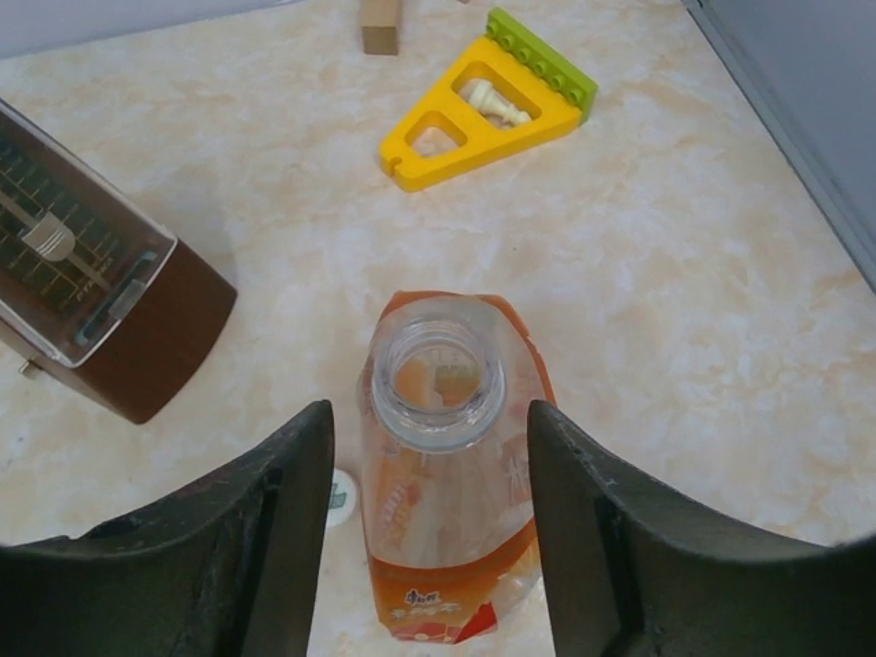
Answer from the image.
Estimate the straight-line distance from the gripper tips to the bottle. (Unit: mm) -> 16
What's the horizontal offset of the metronome from the tool tip in this view, in mm? Count left as positive. -> 161
How much does the wrist need to advance for the fingertips to be even with the metronome, in mm? -> 92
